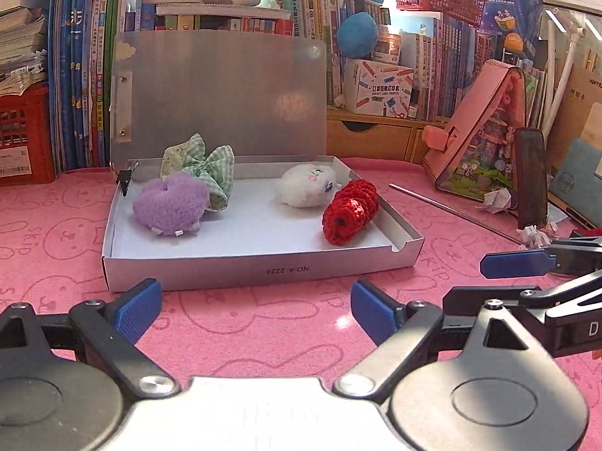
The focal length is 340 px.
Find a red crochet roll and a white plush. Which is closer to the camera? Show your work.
Red crochet roll: pixel (350, 212), depth ≈ 32.4 cm
White plush: pixel (305, 187), depth ≈ 39.1 cm
Comparison: 32.4 < 39.1
Closer to the camera: red crochet roll
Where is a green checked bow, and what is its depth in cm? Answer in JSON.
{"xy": [208, 170], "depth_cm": 40.0}
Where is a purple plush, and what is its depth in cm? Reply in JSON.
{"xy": [170, 205], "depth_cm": 32.6}
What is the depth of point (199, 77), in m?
0.446
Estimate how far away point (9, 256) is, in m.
0.268
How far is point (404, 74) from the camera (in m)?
0.533
